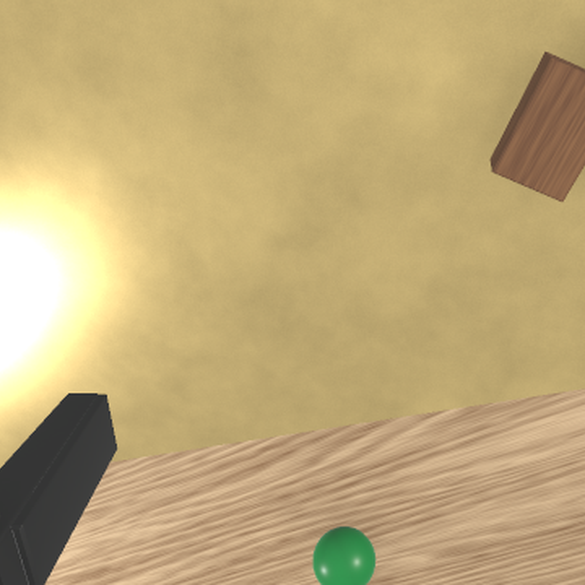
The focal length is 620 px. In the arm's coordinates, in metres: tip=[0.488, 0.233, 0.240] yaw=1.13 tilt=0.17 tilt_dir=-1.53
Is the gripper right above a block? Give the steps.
Block: at (556, 127)
Spot straight below the gripper: (438, 131)
Error right in the picture: about 0.051 m
Error up in the picture: about 0.009 m
Picture right, in the arm's axes = (cos(yaw), sin(yaw)) = (cos(1.13), sin(1.13)) = (0.427, 0.904)
Picture up, in the arm's axes = (-sin(yaw), cos(yaw)) = (-0.904, 0.427)
Move = error right * picture right + error up * picture up = 0.051 * (0.427, 0.904) + 0.009 * (-0.904, 0.427) = (0.014, 0.050) m
Target = tip + move = (0.488, 0.233) + (0.014, 0.050) = (0.502, 0.283) m
Length of the move = sqrt(0.014^2 + 0.050^2) = 0.052 m
Lined up (within 0.02 m)? 0.052 >= 0.02, so no
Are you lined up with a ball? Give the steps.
Ball: at (343, 558)
Spot straight below the gripper: (438, 131)
Error right in the picture: about -0.044 m
Error up in the picture: about -0.268 m
Picture right, in the arm's axes = (cos(yaw), sin(yaw)) = (cos(1.13), sin(1.13)) = (0.427, 0.904)
Picture up, in the arm's axes = (-sin(yaw), cos(yaw)) = (-0.904, 0.427)
Move = error right * picture right + error up * picture up = -0.044 * (0.427, 0.904) + (-0.268) * (-0.904, 0.427) = (0.223, -0.154) m
Target = tip + move = (0.488, 0.233) + (0.223, -0.154) = (0.711, 0.079) m
Length of the move = sqrt(0.223^2 + (-0.154)^2) = 0.271 m
Lined up (within 0.02 m)? 0.271 >= 0.02, so no
